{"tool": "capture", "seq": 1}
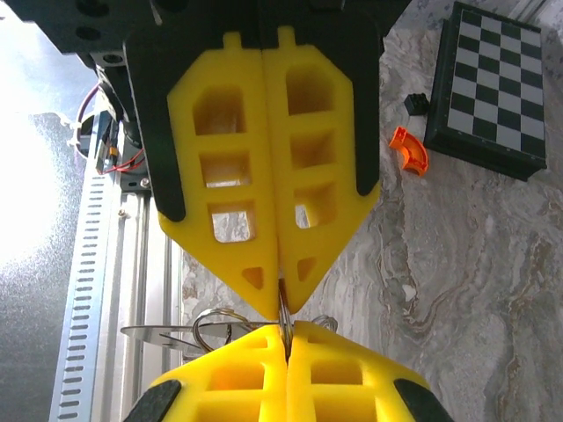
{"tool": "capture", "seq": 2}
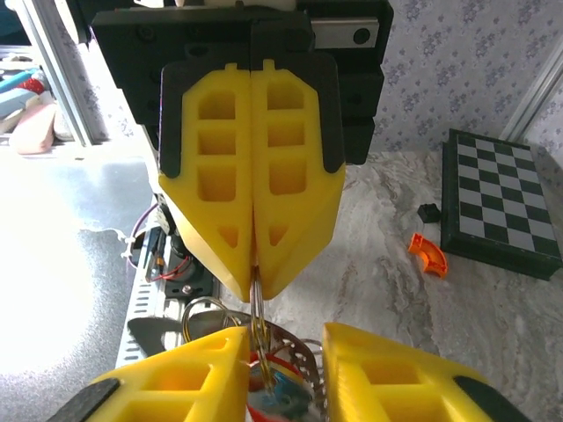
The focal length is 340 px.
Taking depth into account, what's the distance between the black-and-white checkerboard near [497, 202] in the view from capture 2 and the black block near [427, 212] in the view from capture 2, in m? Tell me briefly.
Estimated: 0.131 m.

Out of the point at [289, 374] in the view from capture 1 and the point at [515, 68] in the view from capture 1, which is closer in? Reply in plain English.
The point at [289, 374] in the view from capture 1, it seems.

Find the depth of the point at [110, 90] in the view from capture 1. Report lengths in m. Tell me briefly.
About 0.378 m.

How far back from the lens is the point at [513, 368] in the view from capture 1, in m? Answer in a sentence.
It's roughly 0.425 m from the lens.

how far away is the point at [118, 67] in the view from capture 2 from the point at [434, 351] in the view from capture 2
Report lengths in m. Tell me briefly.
Close to 0.511 m.

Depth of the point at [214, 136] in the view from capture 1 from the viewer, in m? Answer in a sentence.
It's about 0.070 m away.

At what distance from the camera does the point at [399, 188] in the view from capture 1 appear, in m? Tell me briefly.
Estimated at 0.522 m.

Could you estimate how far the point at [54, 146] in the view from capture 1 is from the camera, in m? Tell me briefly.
Approximately 0.482 m.

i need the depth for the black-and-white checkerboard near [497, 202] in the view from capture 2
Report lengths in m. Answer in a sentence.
It's about 0.641 m away.

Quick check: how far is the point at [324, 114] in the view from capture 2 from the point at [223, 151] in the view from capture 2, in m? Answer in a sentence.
I'd say 0.031 m.

